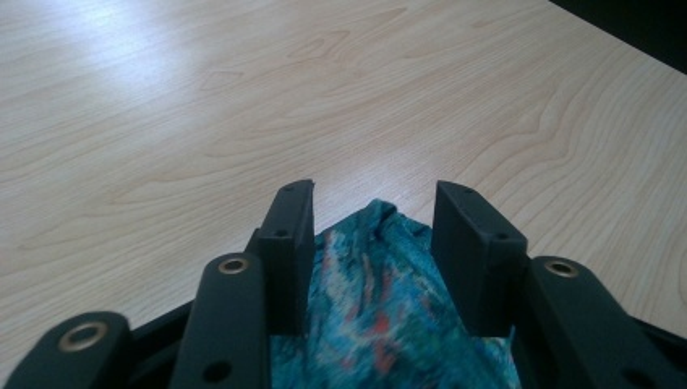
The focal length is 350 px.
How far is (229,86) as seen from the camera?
0.232 m

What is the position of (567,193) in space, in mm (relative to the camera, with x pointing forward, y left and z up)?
(215, -140, 0)

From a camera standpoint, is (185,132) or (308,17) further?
(308,17)

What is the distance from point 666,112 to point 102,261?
15.53 inches

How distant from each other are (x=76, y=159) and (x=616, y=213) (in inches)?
12.28

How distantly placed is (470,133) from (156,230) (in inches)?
7.75

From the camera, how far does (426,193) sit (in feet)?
0.663

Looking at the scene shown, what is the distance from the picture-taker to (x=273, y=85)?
0.237 metres

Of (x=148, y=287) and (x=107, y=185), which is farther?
(x=107, y=185)

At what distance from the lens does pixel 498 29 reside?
0.314 metres

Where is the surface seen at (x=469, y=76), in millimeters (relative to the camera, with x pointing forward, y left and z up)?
(269, -98, 90)

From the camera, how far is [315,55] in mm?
261

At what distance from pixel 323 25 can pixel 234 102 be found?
11.3cm

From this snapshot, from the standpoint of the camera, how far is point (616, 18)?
36.9 centimetres

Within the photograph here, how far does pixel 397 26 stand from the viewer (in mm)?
296

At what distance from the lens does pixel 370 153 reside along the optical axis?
0.703ft

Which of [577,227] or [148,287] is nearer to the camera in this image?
[148,287]
